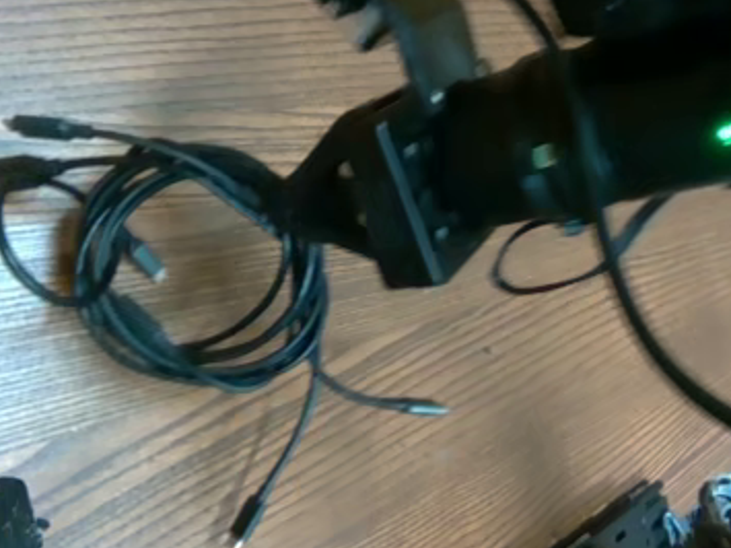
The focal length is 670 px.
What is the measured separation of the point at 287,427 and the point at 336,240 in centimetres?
16.3

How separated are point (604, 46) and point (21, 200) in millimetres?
283

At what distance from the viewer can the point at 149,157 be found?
1.101 ft

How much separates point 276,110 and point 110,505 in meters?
0.259

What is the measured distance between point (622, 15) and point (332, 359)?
0.298 metres

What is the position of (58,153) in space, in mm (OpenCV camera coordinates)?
(-162, -64, 354)

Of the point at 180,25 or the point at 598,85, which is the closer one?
the point at 598,85

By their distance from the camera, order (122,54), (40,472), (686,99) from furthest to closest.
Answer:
(122,54) > (40,472) > (686,99)

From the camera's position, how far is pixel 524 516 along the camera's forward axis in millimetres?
526

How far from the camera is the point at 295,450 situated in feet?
1.351

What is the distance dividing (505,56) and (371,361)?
316 mm

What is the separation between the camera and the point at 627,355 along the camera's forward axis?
0.646 metres

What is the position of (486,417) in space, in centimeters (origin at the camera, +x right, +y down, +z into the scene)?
(9.4, 11.1, 51.7)

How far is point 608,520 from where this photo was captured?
0.565 metres

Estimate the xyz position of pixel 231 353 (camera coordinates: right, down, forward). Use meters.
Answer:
(-0.078, 0.046, 0.389)

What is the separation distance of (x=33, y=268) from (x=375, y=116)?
0.208 metres

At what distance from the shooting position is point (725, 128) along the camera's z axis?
188mm

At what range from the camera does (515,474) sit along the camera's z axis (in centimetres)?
52.6

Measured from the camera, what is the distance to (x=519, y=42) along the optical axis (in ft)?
2.026

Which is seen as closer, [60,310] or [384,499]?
[60,310]

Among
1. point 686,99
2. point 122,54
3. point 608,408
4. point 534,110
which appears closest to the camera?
point 686,99

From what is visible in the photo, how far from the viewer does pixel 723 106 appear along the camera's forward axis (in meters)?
0.186
